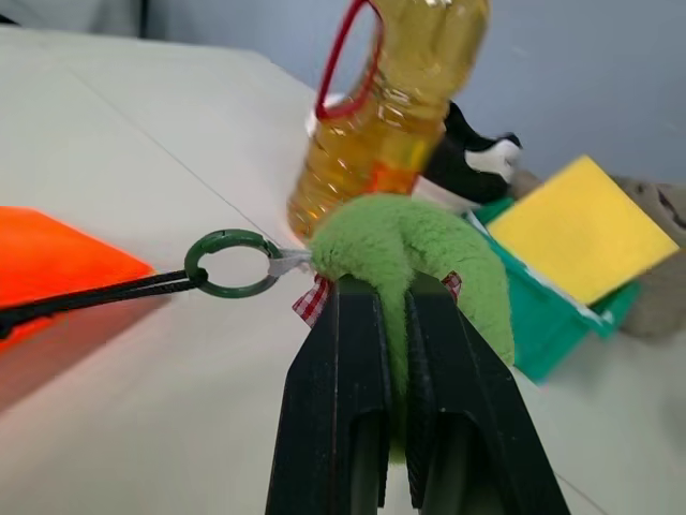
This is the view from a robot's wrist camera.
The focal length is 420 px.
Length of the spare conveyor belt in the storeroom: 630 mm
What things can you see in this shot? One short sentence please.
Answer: There's a fuzzy green item on a green ring with a black cord, a bottle of yellow liquid with a red handle, a green container, a yellow square, a black and white plush-looking item, a grey-brown item and something bright orange on a white surface.
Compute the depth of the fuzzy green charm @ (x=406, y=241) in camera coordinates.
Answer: 10.1 centimetres
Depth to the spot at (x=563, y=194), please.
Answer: 35.0 centimetres
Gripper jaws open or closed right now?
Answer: Closed on an object
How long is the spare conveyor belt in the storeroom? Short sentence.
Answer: The spare conveyor belt is 630 mm long.
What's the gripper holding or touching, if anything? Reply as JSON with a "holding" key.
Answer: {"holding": "fuzzy green plush item"}
